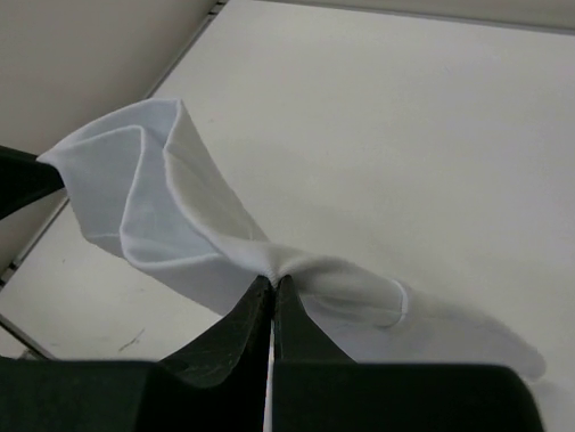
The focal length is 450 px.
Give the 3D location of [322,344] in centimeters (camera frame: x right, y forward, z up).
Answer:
(0.7, 8.7, -2.5)

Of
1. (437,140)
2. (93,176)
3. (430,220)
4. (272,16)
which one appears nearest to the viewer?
(93,176)

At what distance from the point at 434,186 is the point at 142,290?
0.405 metres

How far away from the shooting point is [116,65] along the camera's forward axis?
2.646 feet

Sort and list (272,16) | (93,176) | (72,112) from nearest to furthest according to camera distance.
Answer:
(93,176)
(72,112)
(272,16)

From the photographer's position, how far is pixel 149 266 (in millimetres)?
199

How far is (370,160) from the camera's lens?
0.598m

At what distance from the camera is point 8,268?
0.736 m

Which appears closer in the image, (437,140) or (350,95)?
(437,140)

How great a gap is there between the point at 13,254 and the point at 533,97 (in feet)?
2.715

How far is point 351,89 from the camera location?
0.674 m

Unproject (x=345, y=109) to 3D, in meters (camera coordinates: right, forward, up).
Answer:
(0.085, 0.657, 0.155)

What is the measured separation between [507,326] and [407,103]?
1.088ft

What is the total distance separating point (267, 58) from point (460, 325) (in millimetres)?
539

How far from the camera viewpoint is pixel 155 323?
572 mm

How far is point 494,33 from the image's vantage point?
2.127 ft

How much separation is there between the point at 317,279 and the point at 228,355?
0.297 feet

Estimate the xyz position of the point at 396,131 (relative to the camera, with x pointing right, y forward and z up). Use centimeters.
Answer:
(14.9, 60.9, 11.4)

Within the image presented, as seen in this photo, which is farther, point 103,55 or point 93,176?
point 103,55

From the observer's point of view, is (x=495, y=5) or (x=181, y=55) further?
(x=181, y=55)

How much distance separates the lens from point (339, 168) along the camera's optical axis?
0.607 m

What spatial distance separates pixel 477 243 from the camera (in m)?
0.498

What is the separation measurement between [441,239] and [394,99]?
0.233m
